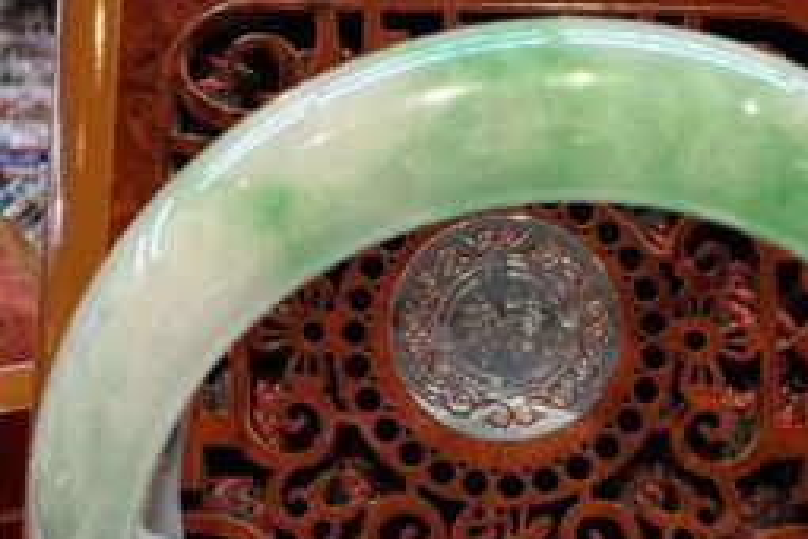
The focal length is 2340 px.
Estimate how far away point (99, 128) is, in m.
0.215
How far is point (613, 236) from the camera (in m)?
0.222
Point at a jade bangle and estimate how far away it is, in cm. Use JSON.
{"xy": [489, 163], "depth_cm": 15.9}
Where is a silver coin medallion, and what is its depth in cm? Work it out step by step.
Location: (505, 328)
Opposite edges: (391, 309), (619, 347)
Apparent span = √((619 - 391)² + (347 - 309)²) = 231 px
Physical span ≈ 2.2 cm
Distance = focal length × physical span / apparent span = 2340 × 2.2 / 231 = 22.3 cm
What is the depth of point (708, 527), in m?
0.225
